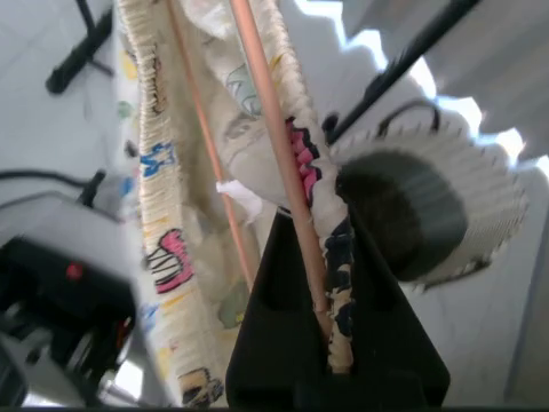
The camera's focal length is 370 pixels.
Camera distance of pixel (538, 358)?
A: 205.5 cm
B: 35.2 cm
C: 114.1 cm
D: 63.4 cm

C

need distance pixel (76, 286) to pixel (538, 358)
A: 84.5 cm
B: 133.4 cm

B

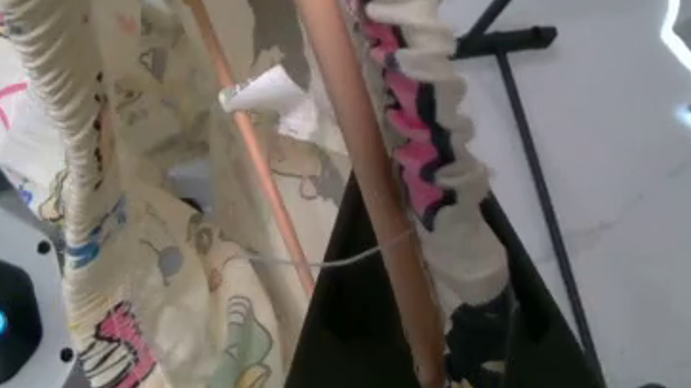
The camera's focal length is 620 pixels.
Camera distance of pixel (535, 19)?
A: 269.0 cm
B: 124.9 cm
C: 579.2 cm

B

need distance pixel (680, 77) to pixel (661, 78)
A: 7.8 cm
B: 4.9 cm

B

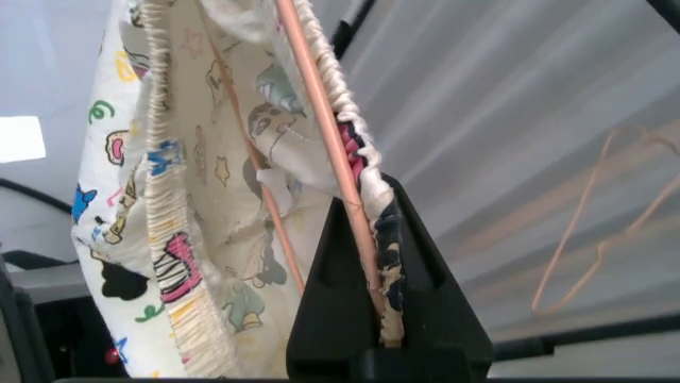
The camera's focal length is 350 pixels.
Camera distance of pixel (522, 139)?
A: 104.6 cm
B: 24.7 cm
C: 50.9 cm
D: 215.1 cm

A

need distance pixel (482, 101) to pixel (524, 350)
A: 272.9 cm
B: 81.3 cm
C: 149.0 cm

B

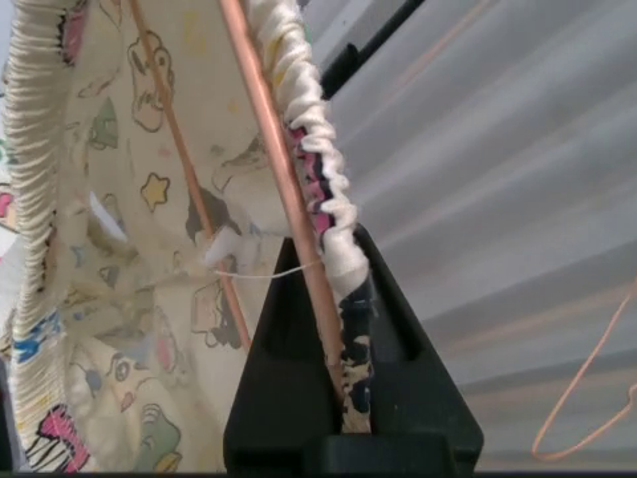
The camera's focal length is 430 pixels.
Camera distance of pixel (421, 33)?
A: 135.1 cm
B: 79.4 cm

A

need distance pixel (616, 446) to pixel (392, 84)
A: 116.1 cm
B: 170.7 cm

A

